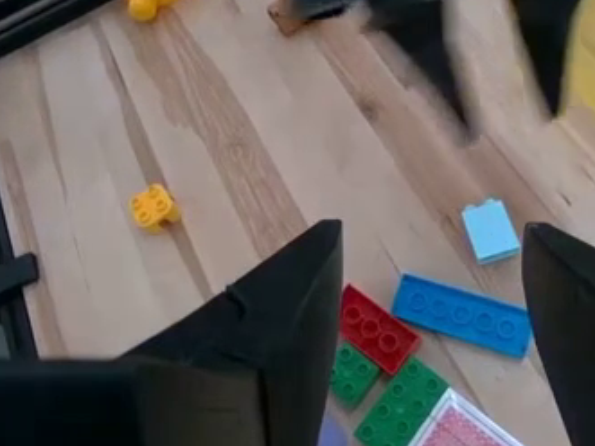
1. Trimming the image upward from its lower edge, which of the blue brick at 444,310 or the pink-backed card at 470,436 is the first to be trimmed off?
The pink-backed card
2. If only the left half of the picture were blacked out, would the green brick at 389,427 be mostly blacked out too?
No
